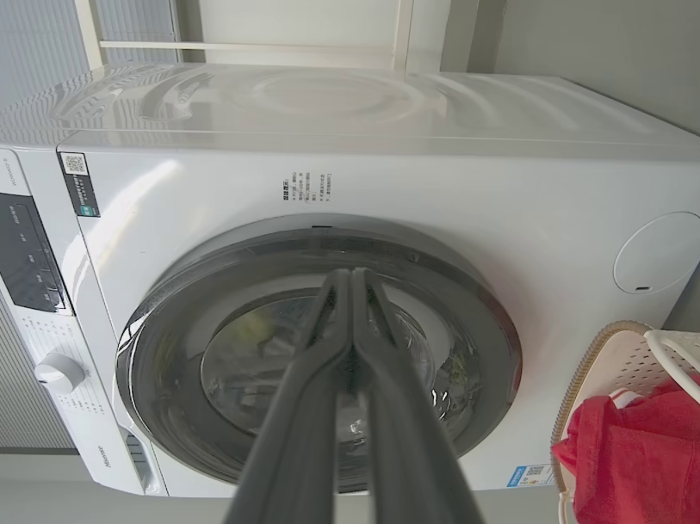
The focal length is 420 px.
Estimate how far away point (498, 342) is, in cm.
42.2
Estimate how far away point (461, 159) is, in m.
0.37
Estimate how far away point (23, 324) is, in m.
0.47
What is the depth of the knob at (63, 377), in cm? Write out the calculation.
Actual size ≈ 5.2 cm
Opposite edges: (44, 358), (74, 388)
Apparent size = √((74 − 44)² + (388 − 358)²) = 42 px
Distance from the camera = focal length × actual size / apparent size = 420 × 5.2 / 42 = 52.0 cm
